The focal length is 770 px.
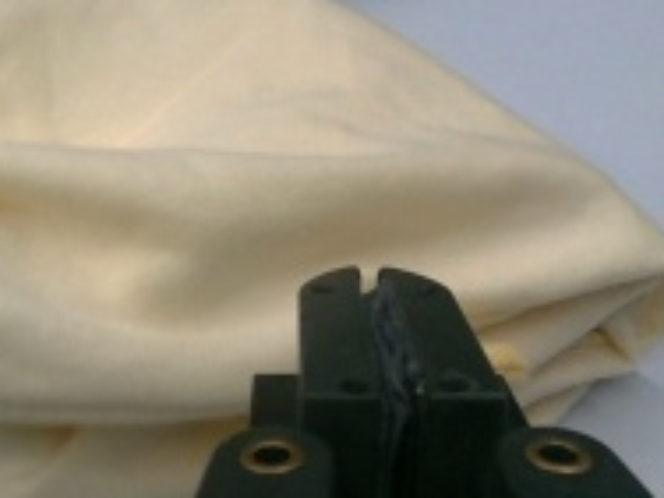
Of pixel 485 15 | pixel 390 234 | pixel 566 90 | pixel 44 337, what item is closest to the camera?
pixel 44 337

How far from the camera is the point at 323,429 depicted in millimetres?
76

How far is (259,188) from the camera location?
0.11 m

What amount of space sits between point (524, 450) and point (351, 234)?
6.7cm

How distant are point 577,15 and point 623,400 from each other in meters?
0.21

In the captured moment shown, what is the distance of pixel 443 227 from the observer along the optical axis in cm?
14.6

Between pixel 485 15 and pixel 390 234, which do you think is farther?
pixel 485 15

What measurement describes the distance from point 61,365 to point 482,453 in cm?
5.0

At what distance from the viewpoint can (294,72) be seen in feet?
0.60

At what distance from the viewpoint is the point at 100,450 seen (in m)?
0.10

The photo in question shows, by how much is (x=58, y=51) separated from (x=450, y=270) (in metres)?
0.10

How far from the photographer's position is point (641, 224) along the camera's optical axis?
0.498 ft

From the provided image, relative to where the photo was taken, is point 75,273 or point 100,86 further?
point 100,86

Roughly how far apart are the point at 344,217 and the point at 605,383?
91mm

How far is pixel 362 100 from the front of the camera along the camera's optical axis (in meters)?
0.18

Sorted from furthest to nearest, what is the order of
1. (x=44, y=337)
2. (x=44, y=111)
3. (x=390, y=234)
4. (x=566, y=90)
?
(x=566, y=90)
(x=44, y=111)
(x=390, y=234)
(x=44, y=337)

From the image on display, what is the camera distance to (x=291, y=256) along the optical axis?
0.12 m

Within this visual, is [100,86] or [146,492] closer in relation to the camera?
[146,492]

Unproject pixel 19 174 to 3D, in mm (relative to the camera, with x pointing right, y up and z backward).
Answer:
(-40, 9, -97)

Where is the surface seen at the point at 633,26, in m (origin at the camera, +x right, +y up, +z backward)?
(0.126, 0.093, -0.329)

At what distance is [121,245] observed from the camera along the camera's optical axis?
0.10m

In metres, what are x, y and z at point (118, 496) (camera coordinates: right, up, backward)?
(-0.030, -0.034, -0.104)
